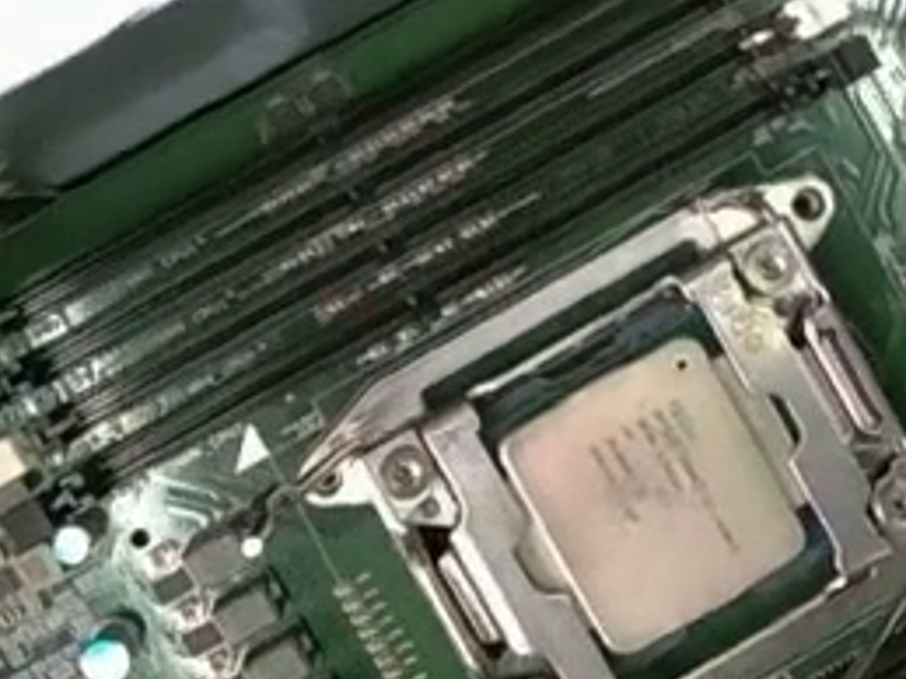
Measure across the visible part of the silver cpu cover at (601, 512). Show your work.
Actual size ≈ 8.1 cm
Edge pixels: (439, 606), (861, 365)
Size in the image = √((861 - 439)² + (606 - 365)²) = 486 px
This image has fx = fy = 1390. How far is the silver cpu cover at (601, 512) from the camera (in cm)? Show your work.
Depth = focal length · actual size / size in the image = 1390 · 8.1 / 486 = 23.2 cm
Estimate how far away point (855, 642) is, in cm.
23.5
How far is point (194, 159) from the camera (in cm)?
23.3
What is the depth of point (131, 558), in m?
0.232
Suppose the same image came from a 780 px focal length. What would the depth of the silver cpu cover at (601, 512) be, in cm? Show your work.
Depth = focal length · actual size / size in the image = 780 · 8.1 / 486 = 13.0 cm
